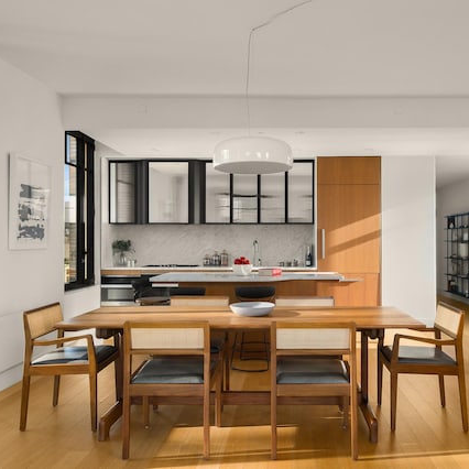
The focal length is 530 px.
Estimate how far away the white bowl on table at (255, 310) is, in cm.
361.9
